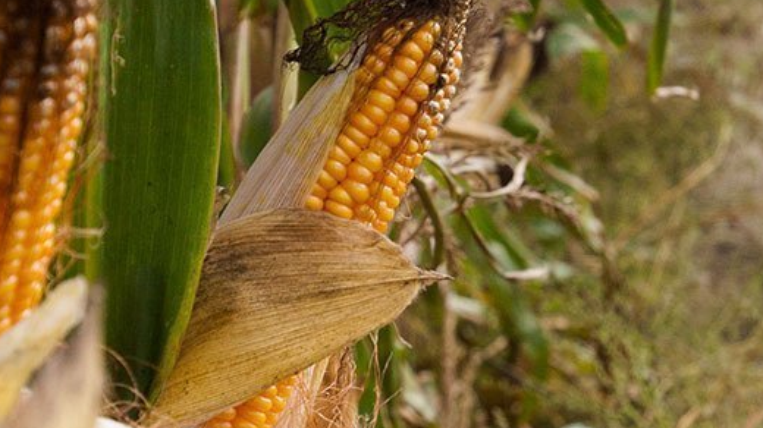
the corn husk at (279, 307) z distance from camera = 0.463 m
